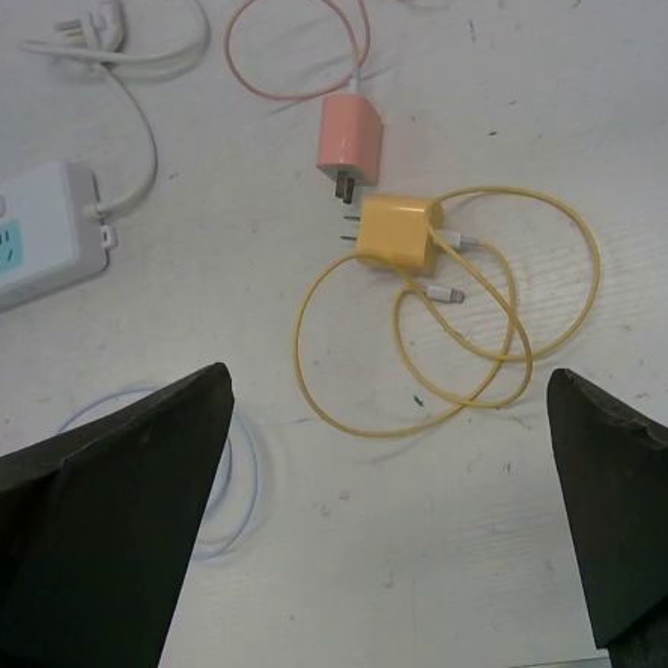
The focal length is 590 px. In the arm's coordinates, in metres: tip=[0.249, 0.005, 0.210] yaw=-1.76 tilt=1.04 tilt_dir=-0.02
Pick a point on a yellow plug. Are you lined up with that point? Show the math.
Yellow plug: at (393, 224)
Going straight down, the gripper lands at: (494, 390)
Gap right in the picture ≈ -0.052 m
Gap up in the picture ≈ 0.092 m
Picture right, in the arm's axes = (cos(yaw), sin(yaw)) = (cos(-1.76), sin(-1.76)) = (-0.188, -0.982)
Picture up, in the arm's axes = (-sin(yaw), cos(yaw)) = (0.982, -0.188)
Move = gap right × picture right + gap up × picture up = -0.052 × (-0.188, -0.982) + 0.092 × (0.982, -0.188) = (0.100, 0.034) m
Goal = tip + move = (0.249, 0.005) + (0.100, 0.034) = (0.349, 0.039) m
Distance to move = √(0.100² + 0.034²) = 0.106 m
Lined up (within 0.02 m)? 0.106 ≥ 0.02, so no
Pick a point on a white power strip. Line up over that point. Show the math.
White power strip: at (18, 239)
Going straight down, the gripper lands at: (494, 390)
Gap right in the picture ≈ -0.320 m
Gap up in the picture ≈ 0.099 m
Picture right, in the arm's axes = (cos(yaw), sin(yaw)) = (cos(-1.76), sin(-1.76)) = (-0.188, -0.982)
Picture up, in the arm's axes = (-sin(yaw), cos(yaw)) = (0.982, -0.188)
Move = gap right × picture right + gap up × picture up = -0.320 × (-0.188, -0.982) + 0.099 × (0.982, -0.188) = (0.157, 0.296) m
Goal = tip + move = (0.249, 0.005) + (0.157, 0.296) = (0.406, 0.301) m
Distance to move = √(0.157² + 0.296²) = 0.335 m
Lined up before moving (within 0.02 m)? 0.335 ≥ 0.02, so no
